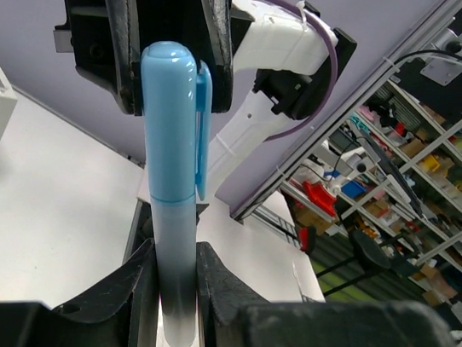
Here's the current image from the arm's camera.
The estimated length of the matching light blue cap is 5 centimetres.
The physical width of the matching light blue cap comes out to 2 centimetres.
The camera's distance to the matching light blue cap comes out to 9 centimetres.
